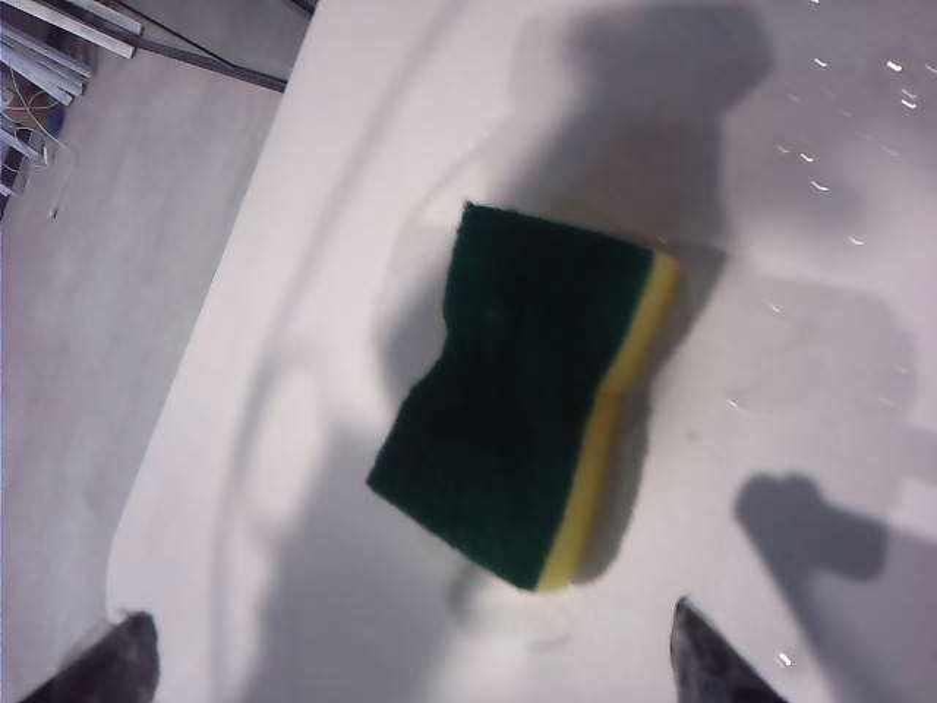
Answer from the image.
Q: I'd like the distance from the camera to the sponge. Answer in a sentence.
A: Along the camera's viewing axis, the sponge is 201 mm out.
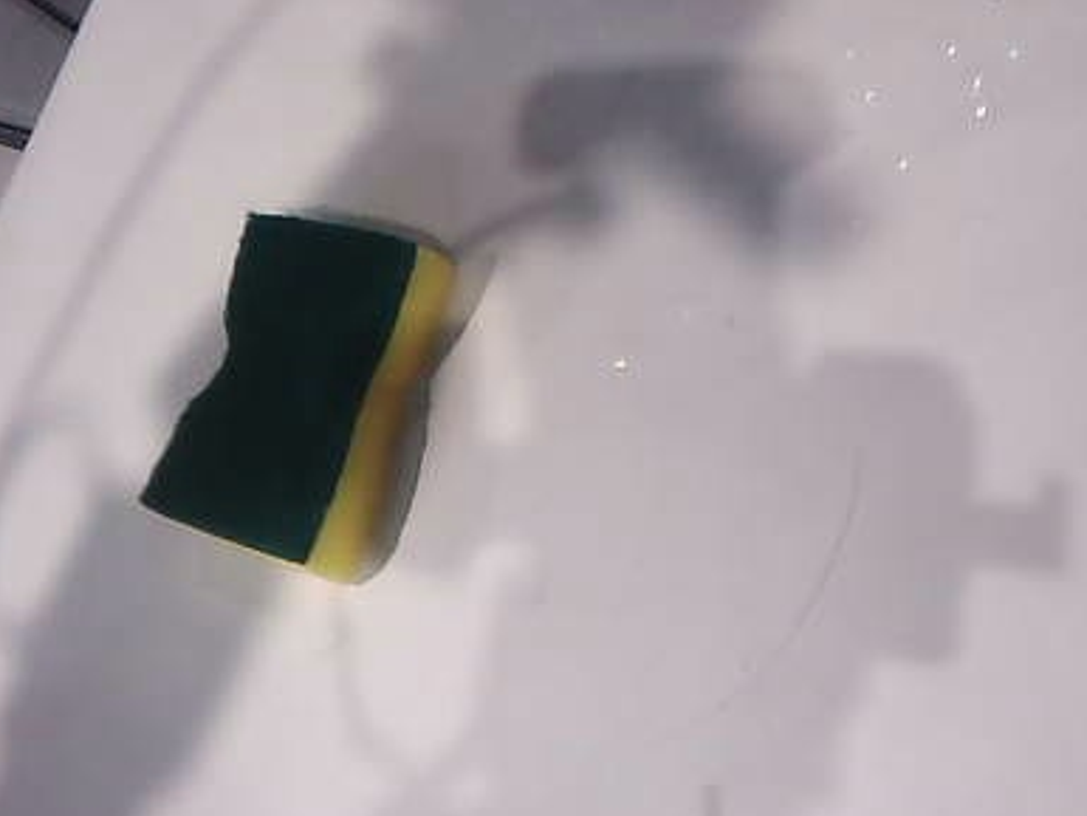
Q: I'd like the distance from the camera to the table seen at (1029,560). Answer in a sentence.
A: Along the camera's viewing axis, the table is 290 mm out.
